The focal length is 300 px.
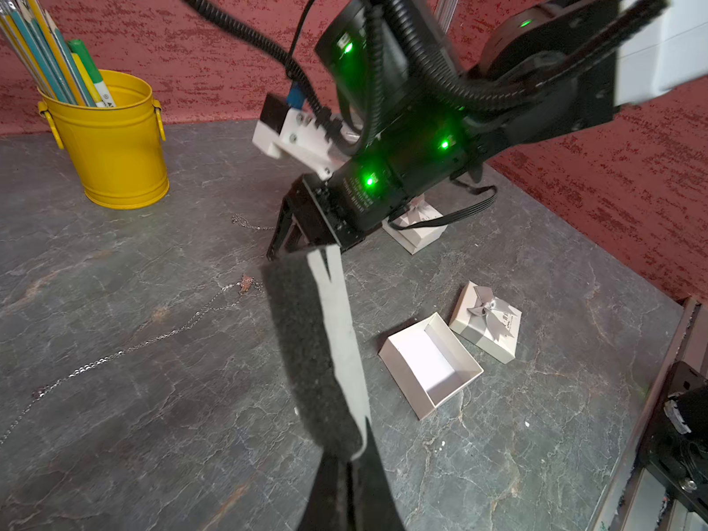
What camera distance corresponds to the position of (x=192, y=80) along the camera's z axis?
505mm

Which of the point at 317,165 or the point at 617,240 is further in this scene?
the point at 617,240

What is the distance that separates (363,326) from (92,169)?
340 mm

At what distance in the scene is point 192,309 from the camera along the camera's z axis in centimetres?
30.0

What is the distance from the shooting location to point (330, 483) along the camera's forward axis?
6.9 cm

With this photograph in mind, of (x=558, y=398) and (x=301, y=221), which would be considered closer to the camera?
(x=301, y=221)

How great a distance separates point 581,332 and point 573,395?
0.110m

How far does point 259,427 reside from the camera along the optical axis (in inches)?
9.84

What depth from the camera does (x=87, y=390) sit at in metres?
0.236

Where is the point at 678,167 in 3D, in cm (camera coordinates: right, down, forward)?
(55.0, -15.7, 51.5)

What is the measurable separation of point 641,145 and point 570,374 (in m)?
0.444

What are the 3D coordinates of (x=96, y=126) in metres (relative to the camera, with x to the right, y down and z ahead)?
(-0.256, -0.129, 0.291)

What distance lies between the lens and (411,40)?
0.561ft

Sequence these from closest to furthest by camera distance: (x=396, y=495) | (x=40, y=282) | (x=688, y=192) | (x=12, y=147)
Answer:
(x=396, y=495), (x=40, y=282), (x=12, y=147), (x=688, y=192)

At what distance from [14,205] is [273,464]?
388 millimetres

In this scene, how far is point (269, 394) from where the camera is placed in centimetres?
26.9

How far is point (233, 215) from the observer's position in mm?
401
